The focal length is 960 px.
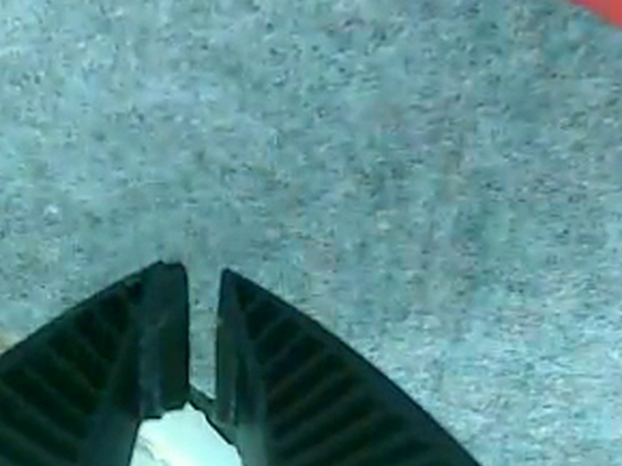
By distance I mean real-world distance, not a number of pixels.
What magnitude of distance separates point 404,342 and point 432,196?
0.046 m

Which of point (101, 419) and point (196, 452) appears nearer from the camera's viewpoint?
point (101, 419)

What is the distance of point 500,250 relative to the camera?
8.08 inches

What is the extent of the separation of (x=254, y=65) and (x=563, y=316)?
0.091m

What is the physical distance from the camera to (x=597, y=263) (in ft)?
0.673

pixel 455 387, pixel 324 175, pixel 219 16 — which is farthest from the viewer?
pixel 455 387

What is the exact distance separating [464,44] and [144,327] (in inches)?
3.28

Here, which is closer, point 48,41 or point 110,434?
point 110,434

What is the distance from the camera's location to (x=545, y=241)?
202 mm

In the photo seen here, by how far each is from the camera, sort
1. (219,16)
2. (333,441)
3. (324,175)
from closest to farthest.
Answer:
(333,441) < (219,16) < (324,175)

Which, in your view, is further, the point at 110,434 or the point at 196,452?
the point at 196,452

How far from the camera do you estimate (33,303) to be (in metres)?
0.231

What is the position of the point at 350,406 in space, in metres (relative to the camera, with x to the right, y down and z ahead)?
(0.004, 0.018, 0.106)

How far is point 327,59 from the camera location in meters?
0.175

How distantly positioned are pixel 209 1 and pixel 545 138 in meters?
0.068

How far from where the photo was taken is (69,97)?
18.7 centimetres

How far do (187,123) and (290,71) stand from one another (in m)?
0.025

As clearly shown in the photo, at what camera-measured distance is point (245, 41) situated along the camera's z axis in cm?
17.4

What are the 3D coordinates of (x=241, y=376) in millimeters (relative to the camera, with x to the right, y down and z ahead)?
(-8, 17, 117)

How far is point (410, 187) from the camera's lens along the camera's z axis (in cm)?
19.6

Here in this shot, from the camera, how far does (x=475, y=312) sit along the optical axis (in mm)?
220

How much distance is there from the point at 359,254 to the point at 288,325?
0.296 feet

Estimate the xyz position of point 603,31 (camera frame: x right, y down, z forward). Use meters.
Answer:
(0.050, -0.035, 0.166)
